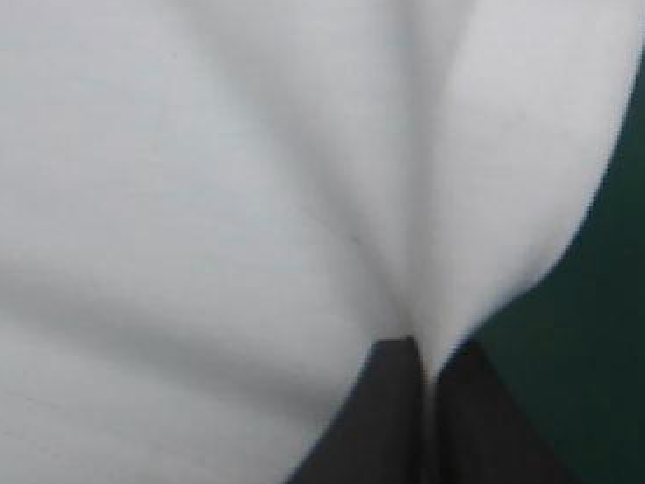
**the depth at point (32, 163) in inches? Format: JSON**
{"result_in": 8.5}

**For point (617, 173) and point (476, 395), how much farther from the camera is the first in inches? Format: JSON**
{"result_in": 4.4}

**Estimate depth: point (13, 107). Give it in inches. Format: JSON**
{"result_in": 8.4}

